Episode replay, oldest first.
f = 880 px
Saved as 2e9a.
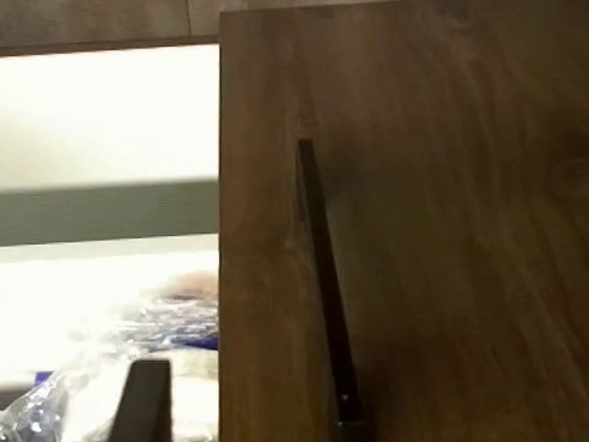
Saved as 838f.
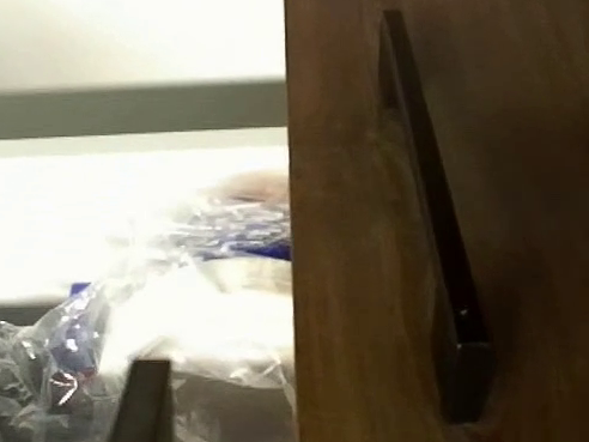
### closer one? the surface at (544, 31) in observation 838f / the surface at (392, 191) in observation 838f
The surface at (392, 191) in observation 838f.

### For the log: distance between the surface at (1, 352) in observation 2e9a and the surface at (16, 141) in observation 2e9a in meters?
~0.307 m.

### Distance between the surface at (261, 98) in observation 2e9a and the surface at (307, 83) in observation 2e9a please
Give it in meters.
~0.041 m.

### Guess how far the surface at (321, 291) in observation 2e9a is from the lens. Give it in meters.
~0.379 m.

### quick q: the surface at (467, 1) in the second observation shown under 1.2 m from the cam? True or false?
True.

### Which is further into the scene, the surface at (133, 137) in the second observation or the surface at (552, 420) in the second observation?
The surface at (133, 137) in the second observation.

